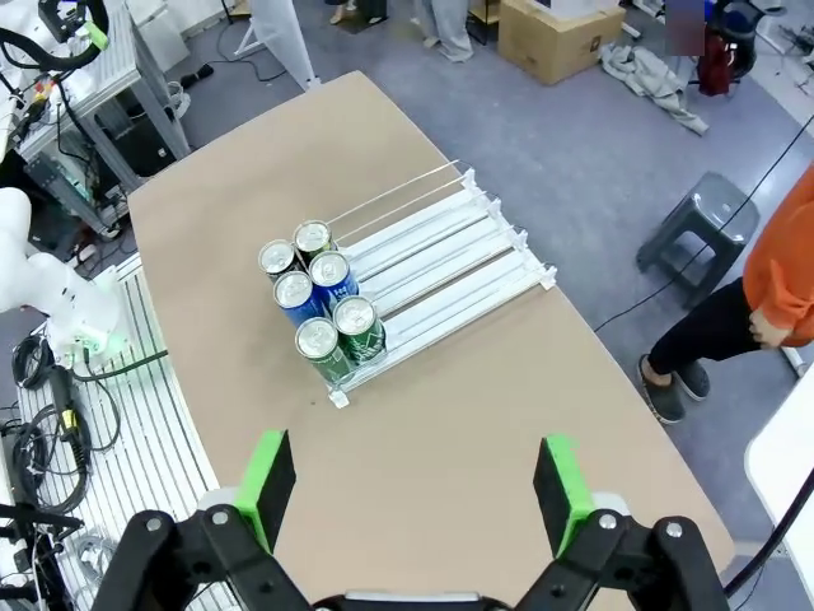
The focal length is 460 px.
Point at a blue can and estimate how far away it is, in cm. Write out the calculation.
Position in the image: (295, 295)
Edges: (280, 305), (313, 290)
Span in the image = sqrt((313 - 280)^2 + (305 - 290)^2) = 36 px
True span: about 4.6 cm
Distance from the camera = focal length * true span / span in the image = 460 * 4.6 / 36 = 58.8 cm
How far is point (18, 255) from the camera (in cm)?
59.1
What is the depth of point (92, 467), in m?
0.762
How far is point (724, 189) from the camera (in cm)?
130.5
